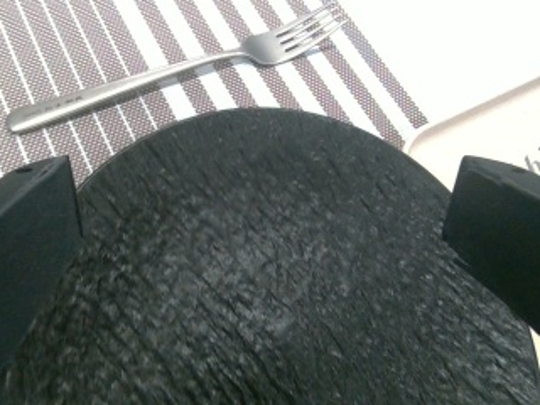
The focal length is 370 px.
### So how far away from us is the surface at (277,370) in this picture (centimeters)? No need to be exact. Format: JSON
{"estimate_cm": 15}

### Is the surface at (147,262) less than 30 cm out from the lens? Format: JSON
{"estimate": true}

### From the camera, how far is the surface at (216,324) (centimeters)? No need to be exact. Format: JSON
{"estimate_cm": 15}

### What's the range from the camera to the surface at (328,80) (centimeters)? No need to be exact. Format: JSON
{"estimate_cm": 22}

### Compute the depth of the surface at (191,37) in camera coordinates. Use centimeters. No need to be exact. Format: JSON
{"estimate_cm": 21}

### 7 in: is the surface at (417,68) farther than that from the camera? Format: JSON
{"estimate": true}

